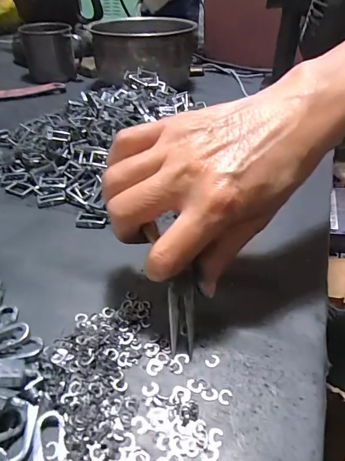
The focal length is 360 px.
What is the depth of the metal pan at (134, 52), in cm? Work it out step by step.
Opposite edges: (92, 47), (194, 52)
Actual span ≈ 16.3 cm
Span in pixels = √((194 - 92)² + (52 - 47)²) = 102 px
Depth = focal length · actual span / span in pixels = 360 · 16.3 / 102 = 57.5 cm
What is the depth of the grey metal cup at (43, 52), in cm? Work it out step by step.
Opposite edges: (46, 22), (46, 83)
Actual span ≈ 10.4 cm
Span in pixels = 83 - 22 = 61 px
Depth = focal length · actual span / span in pixels = 360 · 10.4 / 61 = 61.4 cm
